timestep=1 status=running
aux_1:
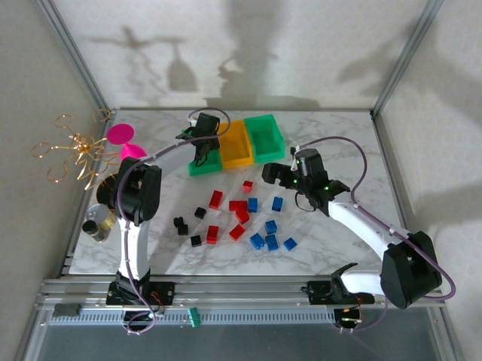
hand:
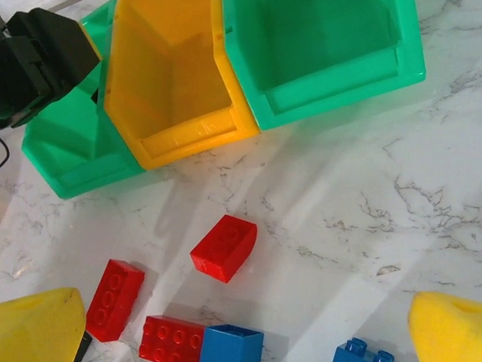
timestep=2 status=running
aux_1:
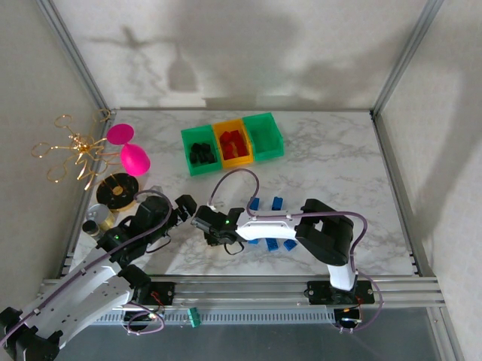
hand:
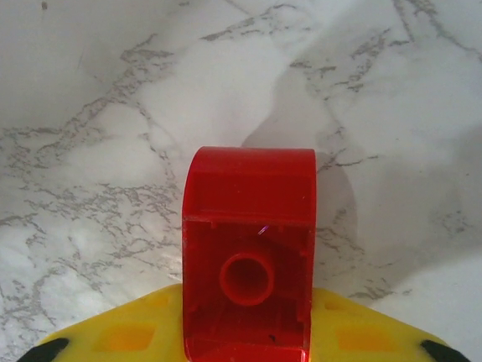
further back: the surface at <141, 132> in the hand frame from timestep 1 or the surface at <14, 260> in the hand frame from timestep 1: the surface at <14, 260> in the hand frame from timestep 1
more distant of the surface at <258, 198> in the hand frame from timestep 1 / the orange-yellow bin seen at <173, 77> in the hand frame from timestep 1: the orange-yellow bin seen at <173, 77> in the hand frame from timestep 1
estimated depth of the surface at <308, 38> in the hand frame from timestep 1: 302mm
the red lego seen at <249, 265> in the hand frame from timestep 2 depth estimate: 80mm
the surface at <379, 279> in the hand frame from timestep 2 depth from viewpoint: 96mm
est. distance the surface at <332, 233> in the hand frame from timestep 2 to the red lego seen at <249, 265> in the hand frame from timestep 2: 31mm
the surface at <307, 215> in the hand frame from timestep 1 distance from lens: 253mm
